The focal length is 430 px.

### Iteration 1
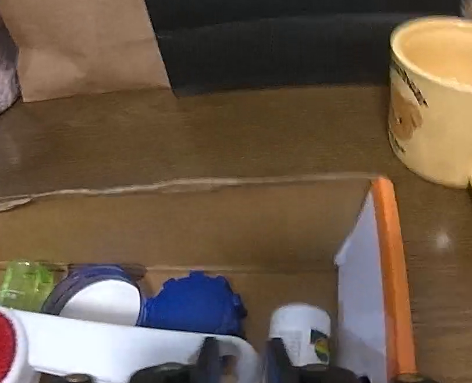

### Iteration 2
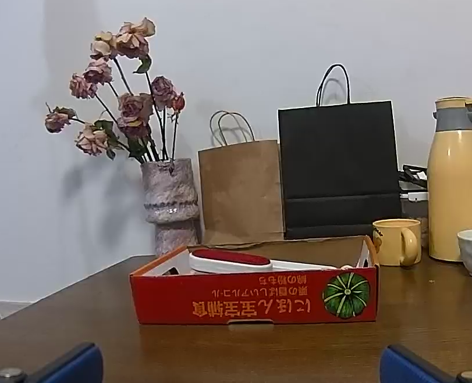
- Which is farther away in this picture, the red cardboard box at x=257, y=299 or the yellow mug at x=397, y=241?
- the yellow mug
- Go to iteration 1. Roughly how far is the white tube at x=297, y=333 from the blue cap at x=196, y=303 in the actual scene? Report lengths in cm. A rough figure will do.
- 6 centimetres
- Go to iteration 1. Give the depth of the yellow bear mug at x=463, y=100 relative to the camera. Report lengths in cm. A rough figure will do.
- 21 centimetres
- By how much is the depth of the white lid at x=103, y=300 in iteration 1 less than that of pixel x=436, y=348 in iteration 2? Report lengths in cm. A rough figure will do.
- 16 centimetres
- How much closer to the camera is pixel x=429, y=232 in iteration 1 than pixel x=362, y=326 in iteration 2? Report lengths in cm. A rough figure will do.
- 26 centimetres
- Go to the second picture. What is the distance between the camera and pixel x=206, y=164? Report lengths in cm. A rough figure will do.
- 107 centimetres
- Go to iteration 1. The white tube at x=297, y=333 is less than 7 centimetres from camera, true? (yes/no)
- no
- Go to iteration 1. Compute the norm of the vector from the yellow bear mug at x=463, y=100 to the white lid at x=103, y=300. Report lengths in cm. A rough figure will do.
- 23 centimetres
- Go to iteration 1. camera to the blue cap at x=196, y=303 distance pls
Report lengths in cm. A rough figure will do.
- 21 centimetres
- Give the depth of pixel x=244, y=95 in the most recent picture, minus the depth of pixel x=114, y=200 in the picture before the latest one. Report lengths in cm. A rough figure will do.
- 86 centimetres
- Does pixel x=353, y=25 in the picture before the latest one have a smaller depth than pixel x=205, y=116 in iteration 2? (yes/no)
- yes
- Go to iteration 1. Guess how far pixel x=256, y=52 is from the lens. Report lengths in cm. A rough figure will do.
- 35 centimetres
